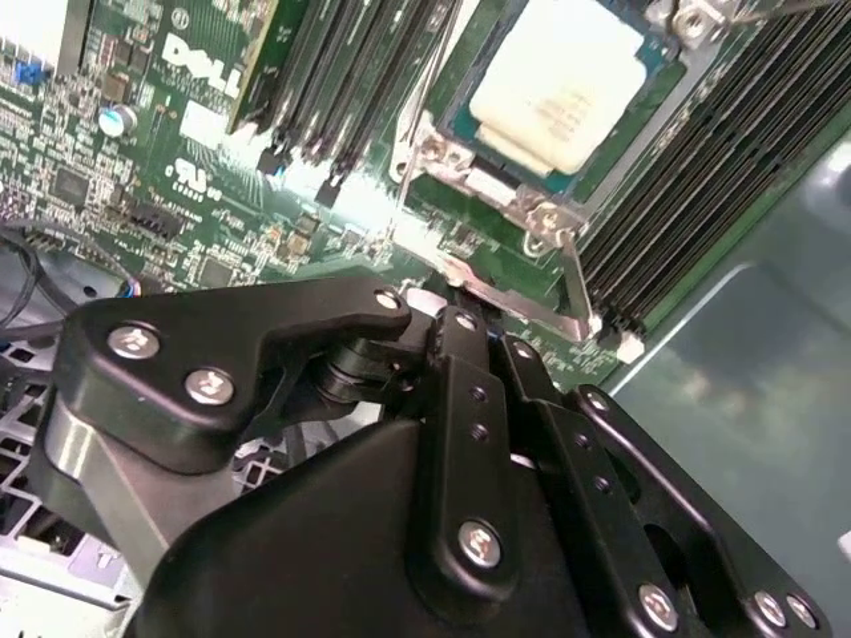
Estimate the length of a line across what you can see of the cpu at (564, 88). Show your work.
Real size ≈ 4.4 cm
Opposite edges: (500, 45), (616, 122)
Size in the image = √((616 − 500)² + (122 − 45)²) = 139 px
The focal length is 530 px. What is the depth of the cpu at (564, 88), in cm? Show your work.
Depth = focal length × real size / size in the image = 530 × 4.4 / 139 = 16.8 cm
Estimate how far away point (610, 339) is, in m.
0.197
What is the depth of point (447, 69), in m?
0.165
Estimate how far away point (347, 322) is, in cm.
10.2
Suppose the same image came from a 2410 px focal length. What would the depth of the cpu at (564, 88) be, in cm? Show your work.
Depth = focal length × real size / size in the image = 2410 × 4.4 / 139 = 76.3 cm
